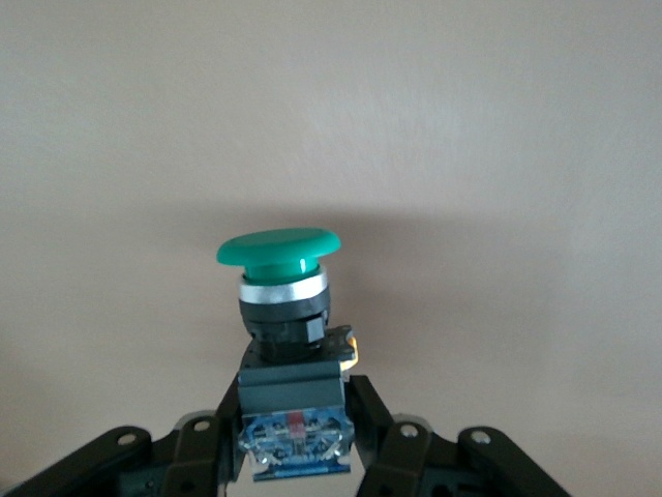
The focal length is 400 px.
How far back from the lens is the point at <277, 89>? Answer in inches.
10.0 in
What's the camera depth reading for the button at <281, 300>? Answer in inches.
4.7 in
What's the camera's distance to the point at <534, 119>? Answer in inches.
9.6 in
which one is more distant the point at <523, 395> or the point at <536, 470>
The point at <523, 395>
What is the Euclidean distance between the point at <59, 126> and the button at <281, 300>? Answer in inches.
9.8 in
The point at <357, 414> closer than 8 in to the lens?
Yes
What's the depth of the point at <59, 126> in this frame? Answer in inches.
10.6 in
